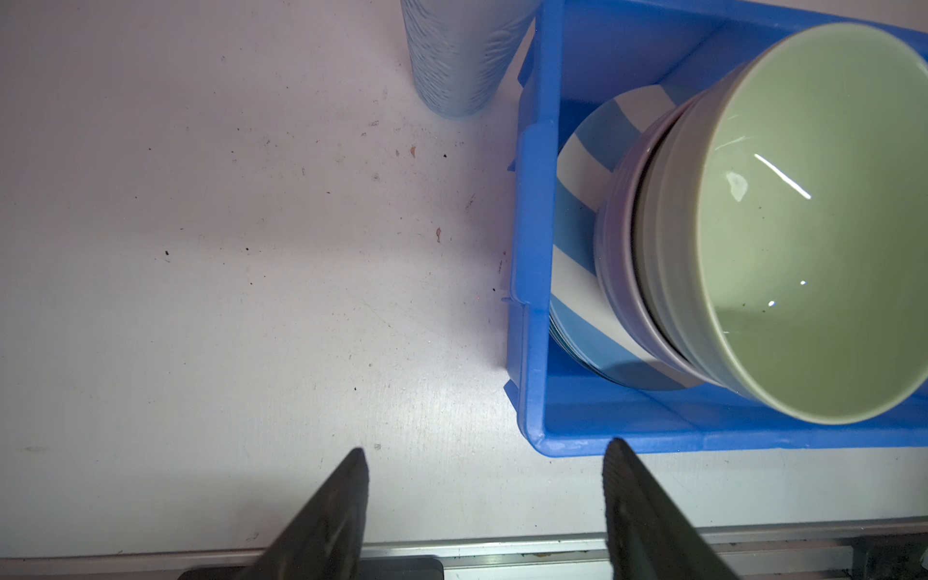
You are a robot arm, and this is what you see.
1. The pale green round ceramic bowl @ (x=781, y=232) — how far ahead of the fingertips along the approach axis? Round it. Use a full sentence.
The forward distance from the fingertips along the approach axis to the pale green round ceramic bowl @ (x=781, y=232) is 12 centimeters.
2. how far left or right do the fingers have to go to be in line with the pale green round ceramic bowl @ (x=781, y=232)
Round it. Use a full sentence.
The left-right offset of the pale green round ceramic bowl @ (x=781, y=232) with respect to the end effector is 19 centimeters to the right.
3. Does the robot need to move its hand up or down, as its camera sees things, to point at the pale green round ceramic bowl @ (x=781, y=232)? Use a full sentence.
To point straight at the pale green round ceramic bowl @ (x=781, y=232), the robot's hand shifts in its camera picture up.
